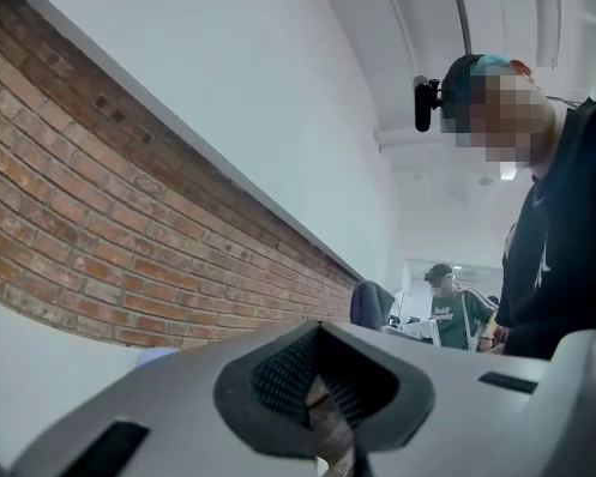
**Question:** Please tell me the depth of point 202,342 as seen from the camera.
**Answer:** about 0.6 meters

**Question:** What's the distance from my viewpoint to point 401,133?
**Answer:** about 1.5 meters

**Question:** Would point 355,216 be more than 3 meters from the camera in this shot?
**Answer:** no

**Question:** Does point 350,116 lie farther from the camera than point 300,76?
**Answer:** yes

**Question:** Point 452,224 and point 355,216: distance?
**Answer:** about 2.1 meters

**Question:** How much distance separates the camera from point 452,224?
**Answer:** about 2.2 meters

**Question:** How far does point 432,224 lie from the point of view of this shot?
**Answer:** about 2.5 meters

